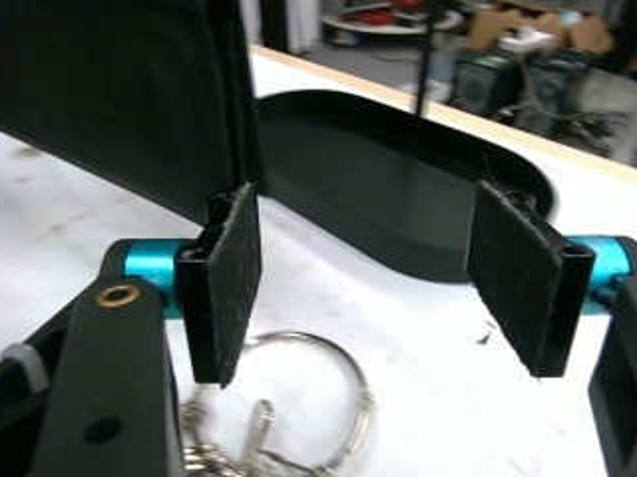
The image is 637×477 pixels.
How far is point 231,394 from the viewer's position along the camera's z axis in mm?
219

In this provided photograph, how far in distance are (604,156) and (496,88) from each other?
571 mm

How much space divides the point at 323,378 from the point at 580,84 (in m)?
1.762

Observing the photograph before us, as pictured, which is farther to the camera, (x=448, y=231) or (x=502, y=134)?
(x=502, y=134)

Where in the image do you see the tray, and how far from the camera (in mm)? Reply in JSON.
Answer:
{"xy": [407, 187], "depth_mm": 361}

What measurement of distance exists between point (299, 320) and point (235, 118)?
0.435 ft

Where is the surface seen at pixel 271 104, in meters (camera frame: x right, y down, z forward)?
(-0.047, -0.137, 0.443)

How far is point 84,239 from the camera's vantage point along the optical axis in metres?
0.316

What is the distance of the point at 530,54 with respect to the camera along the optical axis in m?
1.553

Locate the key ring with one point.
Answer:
(317, 396)

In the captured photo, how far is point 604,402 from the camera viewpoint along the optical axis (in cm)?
7.3

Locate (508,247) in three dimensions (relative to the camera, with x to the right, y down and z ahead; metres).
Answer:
(0.041, 0.002, 0.093)

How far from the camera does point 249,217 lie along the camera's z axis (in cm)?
10.7

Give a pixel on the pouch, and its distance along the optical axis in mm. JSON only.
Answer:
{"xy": [106, 98], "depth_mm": 194}

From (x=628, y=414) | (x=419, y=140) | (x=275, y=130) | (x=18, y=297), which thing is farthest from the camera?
(x=275, y=130)

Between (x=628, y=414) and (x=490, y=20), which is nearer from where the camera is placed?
(x=628, y=414)

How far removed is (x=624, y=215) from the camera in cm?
32.7

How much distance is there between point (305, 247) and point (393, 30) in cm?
266.7

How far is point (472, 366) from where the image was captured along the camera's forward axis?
228 millimetres

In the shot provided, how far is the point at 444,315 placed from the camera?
0.255 meters
